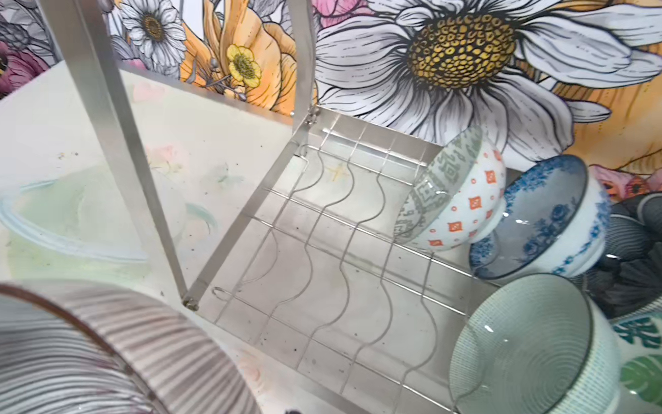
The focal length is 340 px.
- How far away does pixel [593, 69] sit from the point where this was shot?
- 40.2 cm
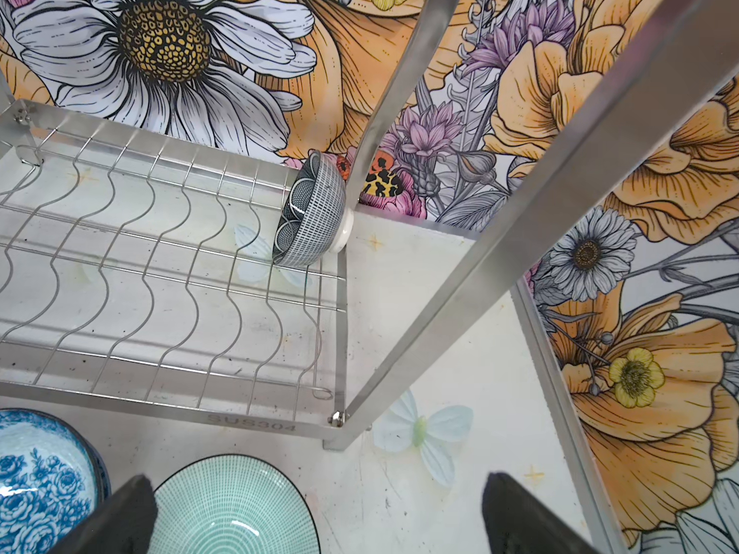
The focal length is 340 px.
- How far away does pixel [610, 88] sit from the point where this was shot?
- 9.7 cm
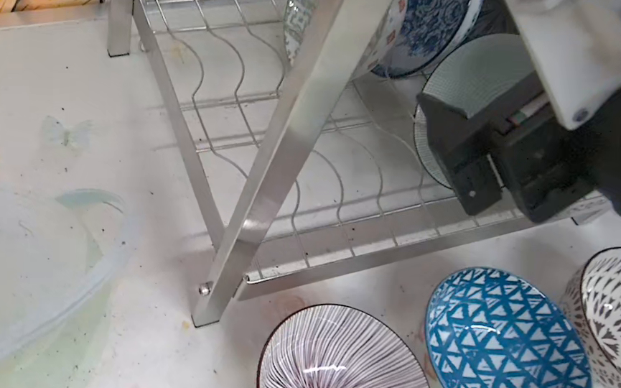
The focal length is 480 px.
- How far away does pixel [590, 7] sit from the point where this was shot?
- 24.6 cm
